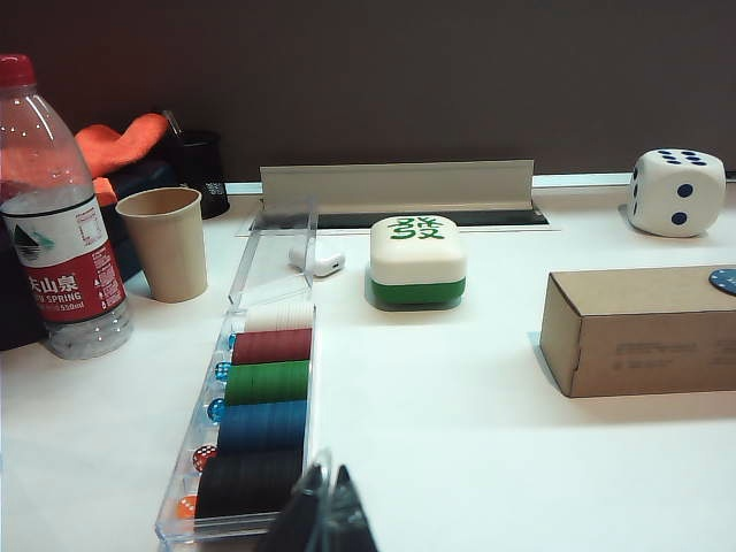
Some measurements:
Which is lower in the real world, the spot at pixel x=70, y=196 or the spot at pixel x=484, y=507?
The spot at pixel x=484, y=507

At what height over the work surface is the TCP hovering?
7.0 inches

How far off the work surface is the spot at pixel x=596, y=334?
2.0 inches

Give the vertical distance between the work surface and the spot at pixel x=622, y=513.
0.0 inches

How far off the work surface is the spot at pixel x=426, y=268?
1.8 inches

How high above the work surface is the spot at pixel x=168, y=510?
0.9 inches

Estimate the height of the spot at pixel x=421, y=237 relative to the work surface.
2.4 inches

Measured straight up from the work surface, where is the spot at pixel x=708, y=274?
2.6 inches

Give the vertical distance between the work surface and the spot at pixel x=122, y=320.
0.8 inches

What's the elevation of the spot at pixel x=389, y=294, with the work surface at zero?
0.7 inches

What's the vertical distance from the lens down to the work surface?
10.0 inches

